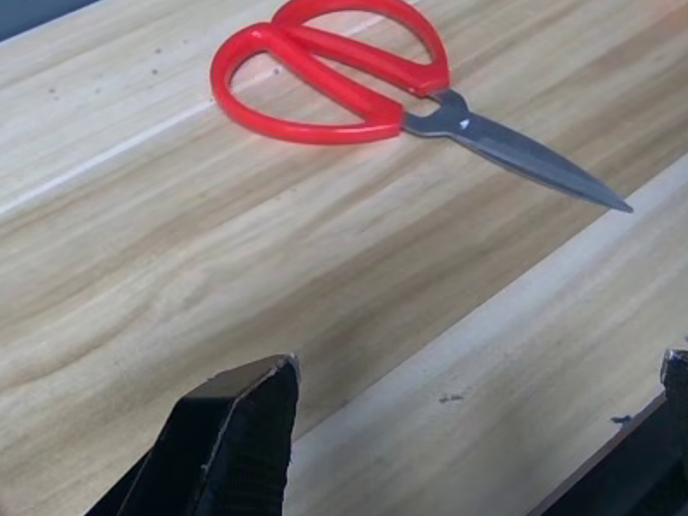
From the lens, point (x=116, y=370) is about 8.1 in away.
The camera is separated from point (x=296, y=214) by 9.3 in.
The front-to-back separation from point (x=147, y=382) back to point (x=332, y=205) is 1.4 in.
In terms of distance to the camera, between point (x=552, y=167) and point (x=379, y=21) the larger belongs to point (x=379, y=21).
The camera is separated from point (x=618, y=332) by 7.4 in.
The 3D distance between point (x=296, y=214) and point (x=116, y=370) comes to 3.0 in.
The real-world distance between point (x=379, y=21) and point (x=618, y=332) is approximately 7.1 in.
